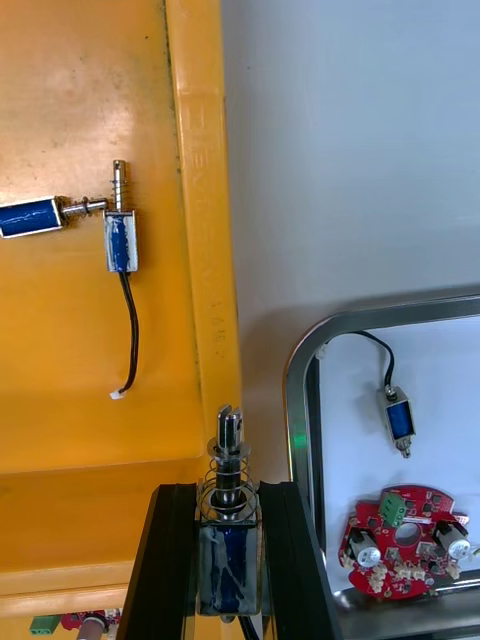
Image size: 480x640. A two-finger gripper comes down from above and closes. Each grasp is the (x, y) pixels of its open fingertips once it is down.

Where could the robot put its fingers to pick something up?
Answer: [[362, 417], [421, 399]]

